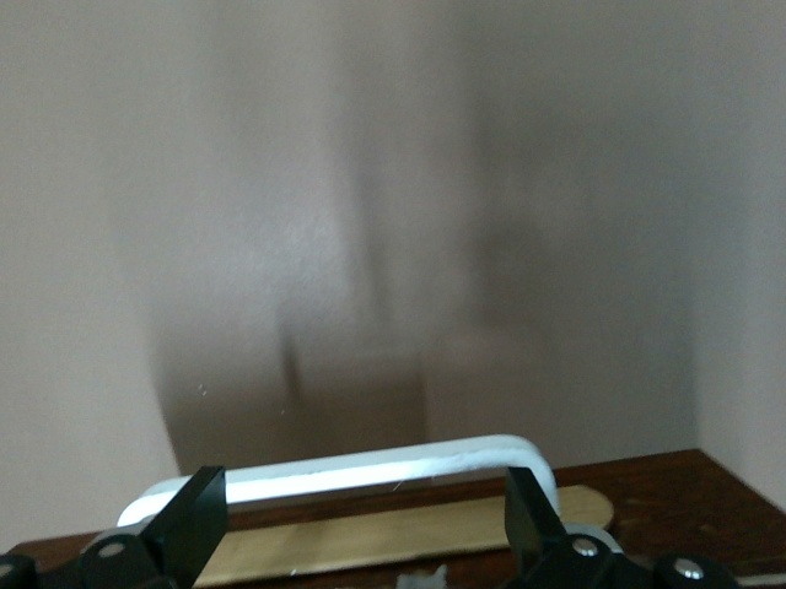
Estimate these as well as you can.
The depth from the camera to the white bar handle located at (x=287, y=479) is 17.5 centimetres.
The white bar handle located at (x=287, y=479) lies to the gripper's left.
